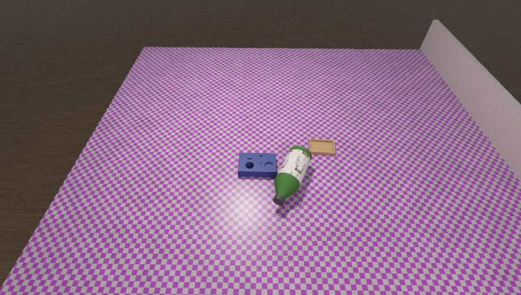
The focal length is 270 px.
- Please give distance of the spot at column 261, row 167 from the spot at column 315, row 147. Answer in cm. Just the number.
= 19.8
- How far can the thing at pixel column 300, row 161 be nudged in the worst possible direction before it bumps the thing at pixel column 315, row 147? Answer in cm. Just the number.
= 4.2
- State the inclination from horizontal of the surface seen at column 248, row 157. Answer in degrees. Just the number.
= 1
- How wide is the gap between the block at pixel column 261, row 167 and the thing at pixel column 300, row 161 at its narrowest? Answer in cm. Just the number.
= 1.0
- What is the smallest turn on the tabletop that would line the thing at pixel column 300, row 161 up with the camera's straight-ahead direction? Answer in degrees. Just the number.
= 24
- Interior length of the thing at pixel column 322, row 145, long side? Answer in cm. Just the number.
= 6.9
